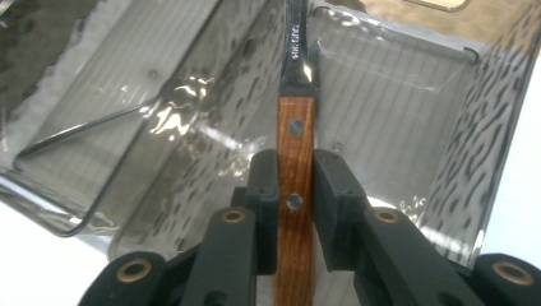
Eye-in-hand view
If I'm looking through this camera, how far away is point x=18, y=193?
9.3 in.
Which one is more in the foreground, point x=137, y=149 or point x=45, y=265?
Point x=137, y=149.
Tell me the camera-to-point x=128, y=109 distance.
9.8 in.
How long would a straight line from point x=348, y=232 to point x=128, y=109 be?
9.4 in.
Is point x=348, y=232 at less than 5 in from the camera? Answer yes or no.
Yes.
